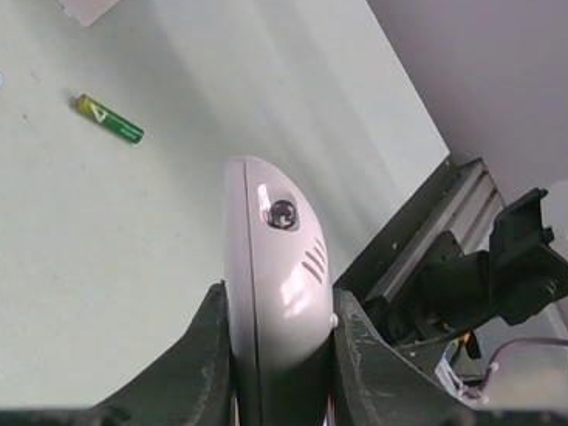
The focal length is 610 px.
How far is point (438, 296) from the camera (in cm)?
54.8
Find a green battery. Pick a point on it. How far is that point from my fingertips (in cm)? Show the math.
Where the fingertips would meet: at (288, 289), depth ≈ 14.9 cm
Green battery: at (85, 104), depth ≈ 35.5 cm
Ahead = object depth - fingertip depth = 35.5 - 14.9 = 20.6 cm
Right of the fingertips ≈ -12.2 cm
Down from the fingertips ≈ -8.4 cm
Total distance = √(ahead² + right² + down²) = √(20.6² + (-12.2)² + (-8.4)²) = 25.4 cm
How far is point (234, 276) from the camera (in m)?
0.104
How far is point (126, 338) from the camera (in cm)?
32.9
